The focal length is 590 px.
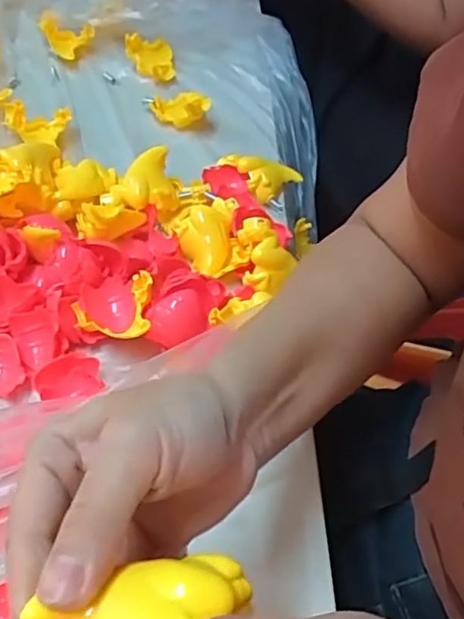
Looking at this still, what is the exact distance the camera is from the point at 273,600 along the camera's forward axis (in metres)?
0.348

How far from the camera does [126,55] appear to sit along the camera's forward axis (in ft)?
2.237

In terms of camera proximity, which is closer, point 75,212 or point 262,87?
point 75,212

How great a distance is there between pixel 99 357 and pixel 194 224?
0.455 feet

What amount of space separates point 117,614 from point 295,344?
14.8 centimetres

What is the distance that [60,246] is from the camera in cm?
44.9

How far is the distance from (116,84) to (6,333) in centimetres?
34.5

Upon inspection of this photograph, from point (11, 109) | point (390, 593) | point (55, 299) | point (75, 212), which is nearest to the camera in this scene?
point (390, 593)

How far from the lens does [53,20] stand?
0.664m

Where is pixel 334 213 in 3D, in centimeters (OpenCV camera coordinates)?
(17.8, -16.6, 103.6)

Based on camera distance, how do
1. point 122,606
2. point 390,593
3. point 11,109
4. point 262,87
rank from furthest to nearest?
point 262,87 → point 11,109 → point 390,593 → point 122,606

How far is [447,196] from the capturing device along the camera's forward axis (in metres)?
0.307

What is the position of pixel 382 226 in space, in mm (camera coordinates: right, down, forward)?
(93, -51, 366)

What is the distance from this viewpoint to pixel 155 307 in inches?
16.68

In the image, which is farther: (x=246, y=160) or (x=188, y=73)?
(x=188, y=73)

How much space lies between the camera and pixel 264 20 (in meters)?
0.707

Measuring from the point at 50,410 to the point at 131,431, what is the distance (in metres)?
0.175

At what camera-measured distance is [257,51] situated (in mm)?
692

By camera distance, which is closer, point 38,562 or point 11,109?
point 38,562

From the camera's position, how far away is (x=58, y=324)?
41.8 centimetres

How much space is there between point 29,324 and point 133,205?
0.462 feet

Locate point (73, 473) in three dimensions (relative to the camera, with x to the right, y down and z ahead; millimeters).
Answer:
(-59, 61, 217)
